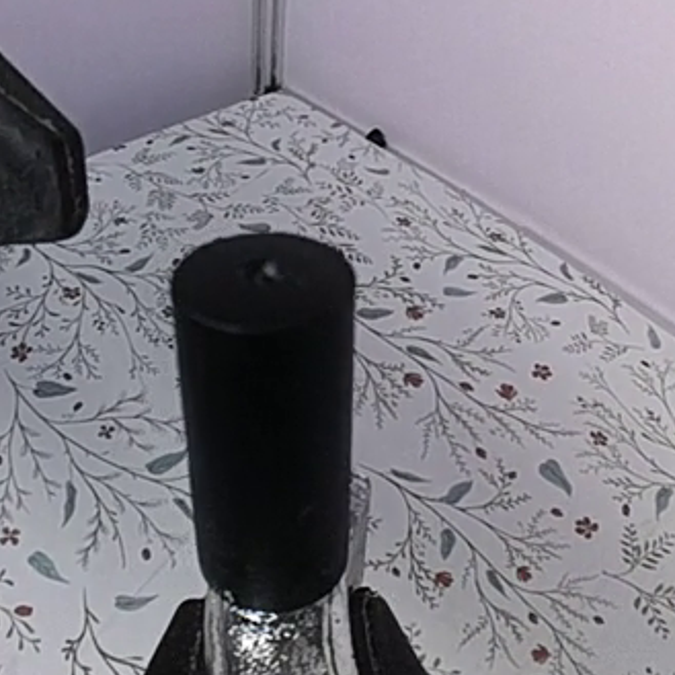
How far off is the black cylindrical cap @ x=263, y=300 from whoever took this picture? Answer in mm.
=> I'd estimate 51 millimetres.
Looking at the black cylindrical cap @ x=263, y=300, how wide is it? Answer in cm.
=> Approximately 1.3 centimetres.
